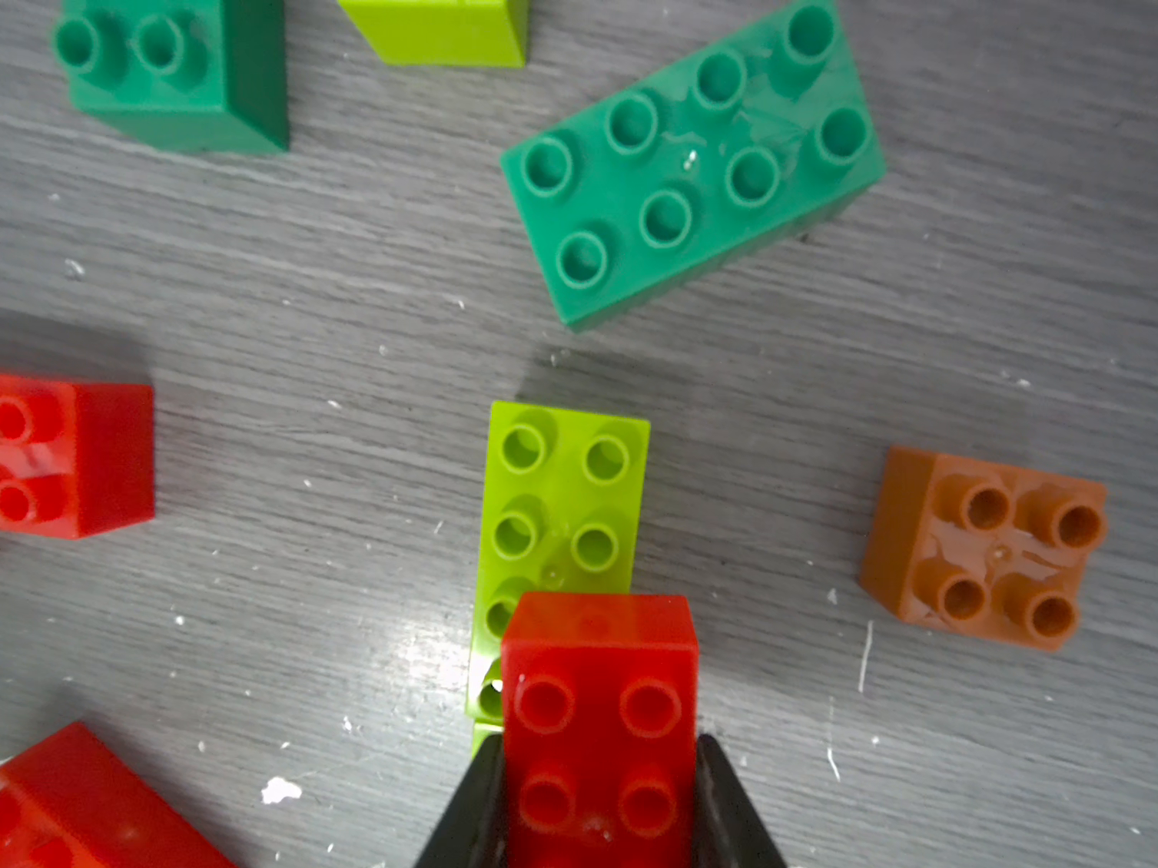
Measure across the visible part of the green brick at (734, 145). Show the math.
Actual size ≈ 6.3 cm
Edge pixels: (529, 238), (861, 89)
Size in pixels = √((861 - 529)² + (238 - 89)²) = 364 px
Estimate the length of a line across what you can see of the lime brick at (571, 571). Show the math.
Actual size ≈ 3.0 cm
Edge pixels: (480, 560), (630, 578)
Size in pixels = √((630 - 480)² + (578 - 560)²) = 151 px
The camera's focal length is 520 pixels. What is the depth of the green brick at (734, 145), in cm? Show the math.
Depth = focal length · actual size / size in pixels = 520 · 6.3 / 364 = 9.0 cm
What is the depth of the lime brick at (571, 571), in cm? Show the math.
Depth = focal length · actual size / size in pixels = 520 · 3.0 / 151 = 10.3 cm
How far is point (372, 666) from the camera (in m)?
0.132
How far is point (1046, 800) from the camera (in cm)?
12.2
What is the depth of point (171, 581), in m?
0.133
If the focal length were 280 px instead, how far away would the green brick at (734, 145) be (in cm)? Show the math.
Depth = focal length · actual size / size in pixels = 280 · 6.3 / 364 = 4.8 cm
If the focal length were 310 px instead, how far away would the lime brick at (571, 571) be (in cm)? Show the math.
Depth = focal length · actual size / size in pixels = 310 · 3.0 / 151 = 6.2 cm
